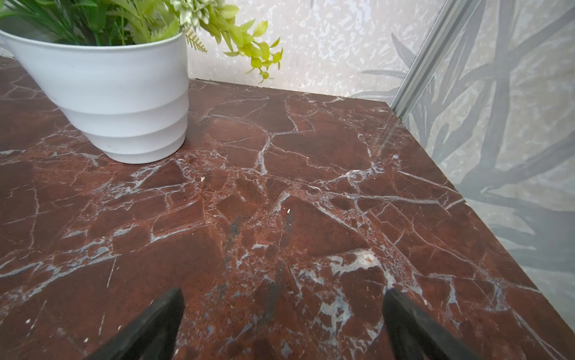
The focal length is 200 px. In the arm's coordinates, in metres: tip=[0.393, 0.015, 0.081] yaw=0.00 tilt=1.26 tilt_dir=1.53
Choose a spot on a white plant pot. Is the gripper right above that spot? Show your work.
White plant pot: pixel (124, 103)
Going straight down, the gripper lands at: (264, 334)
Error right in the image ~ -0.129 m
Error up in the image ~ 0.131 m
Image right, in the arm's axes = (cos(yaw), sin(yaw)) = (cos(0.00), sin(0.00)) = (1.000, 0.000)
Image up, in the arm's axes = (-sin(yaw), cos(yaw)) = (0.000, 1.000)
Move = error right * image right + error up * image up = -0.129 * (1.000, 0.000) + 0.131 * (0.000, 1.000) = (-0.129, 0.131) m
Target = tip + move = (0.393, 0.015) + (-0.129, 0.131) = (0.264, 0.146) m
Length of the move = sqrt((-0.129)**2 + 0.131**2) = 0.184 m
Lined up (within 0.02 m)? 0.184 >= 0.02, so no
